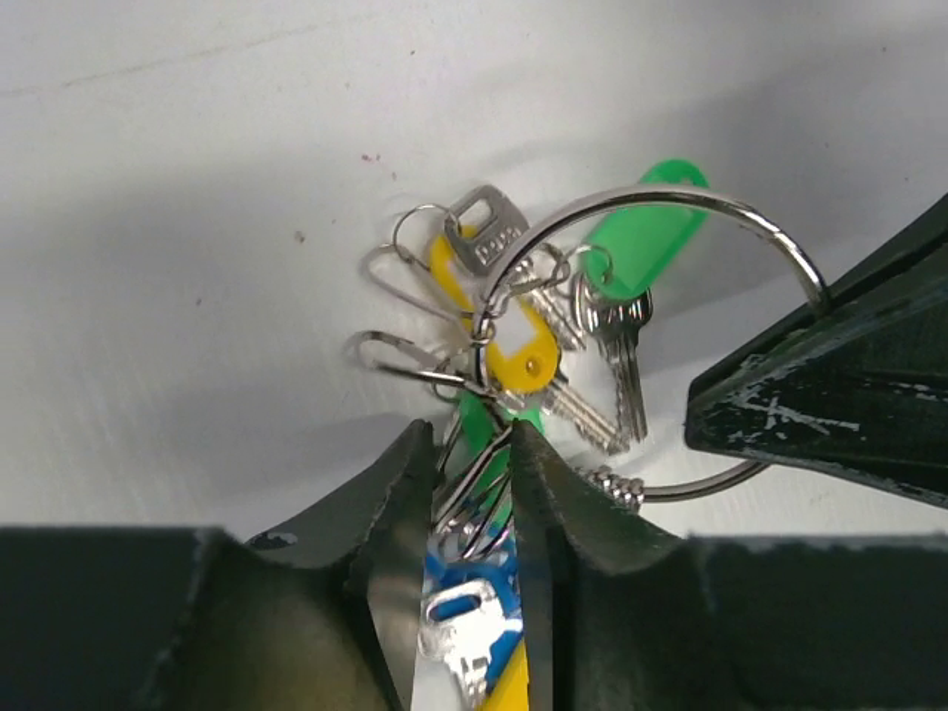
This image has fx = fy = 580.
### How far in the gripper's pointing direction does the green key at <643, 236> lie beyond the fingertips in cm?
5.4

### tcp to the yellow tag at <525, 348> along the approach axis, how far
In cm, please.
2.1

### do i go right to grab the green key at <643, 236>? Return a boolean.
True

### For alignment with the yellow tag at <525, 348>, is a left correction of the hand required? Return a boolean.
False

